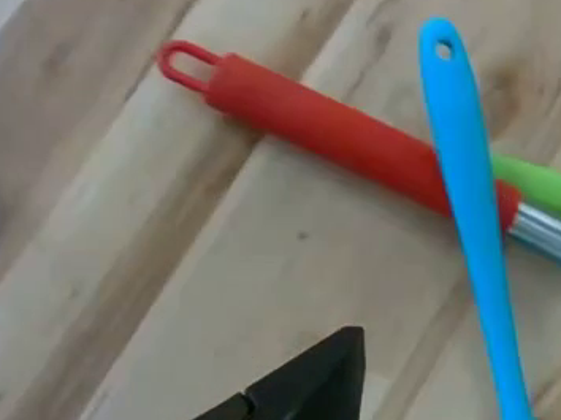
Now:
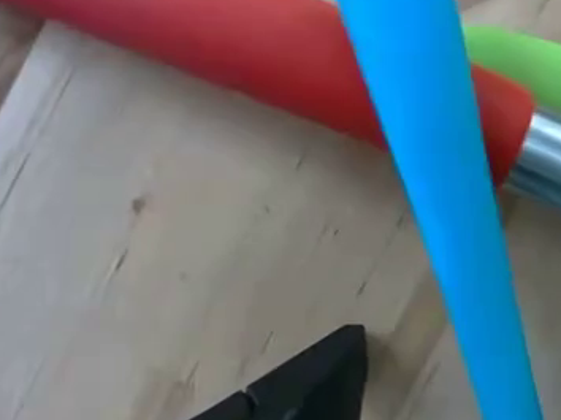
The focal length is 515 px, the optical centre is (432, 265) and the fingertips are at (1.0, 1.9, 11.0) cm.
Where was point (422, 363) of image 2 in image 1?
[450, 333]
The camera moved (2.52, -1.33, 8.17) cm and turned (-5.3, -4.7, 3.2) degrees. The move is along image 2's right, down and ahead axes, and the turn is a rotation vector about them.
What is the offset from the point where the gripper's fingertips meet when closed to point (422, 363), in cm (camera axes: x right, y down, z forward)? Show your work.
Same point in image 1: (450, 333)
Lens distortion: small
Without the rotation = (450, 333) rotated by (5.3, 4.7, -3.2) degrees = (495, 283)
Parallax in y = 283 - 363 = -80 px
Pixels from centre = 283 - 265 = 18 px
Depth = (focal length × move down - pixels from centre × move ahead) / parallax = (515 × (-1.33) - 18 × 8.17) / (-80) = (-684.95 - 147.06) / (-80) = -832.01 / (-80) = 10.4 cm
Right of the camera = (x - centre x) × depth / focal length = (422 - 432) × 10.4 / 515 = -0.2 cm
Down from the camera = (y - centre y) × depth / focal length = (363 - 265) × 10.4 / 515 = 2.0 cm
From the fingertips = (right, down, depth) - fingertips = (-0.2, 2.0, 10.4) - (1.0, 1.9, 11.0) = (-1.2, 0.1, -0.6) cm
Between the fingers? yes
